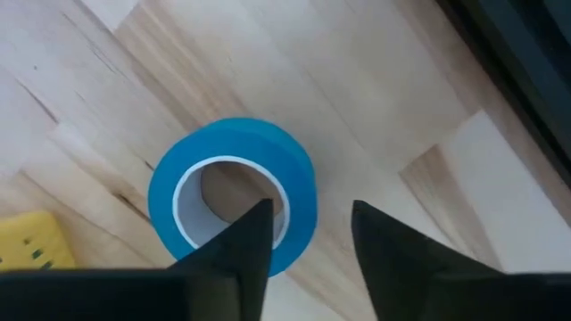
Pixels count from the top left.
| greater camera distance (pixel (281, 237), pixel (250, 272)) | pixel (281, 237) |
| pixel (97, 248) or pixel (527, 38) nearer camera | pixel (527, 38) |
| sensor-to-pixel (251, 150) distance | 9.6cm |
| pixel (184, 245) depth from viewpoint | 10.8cm |
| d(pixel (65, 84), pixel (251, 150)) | 8.7cm |
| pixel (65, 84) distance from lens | 11.8cm |
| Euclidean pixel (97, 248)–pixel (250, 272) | 11.1cm |
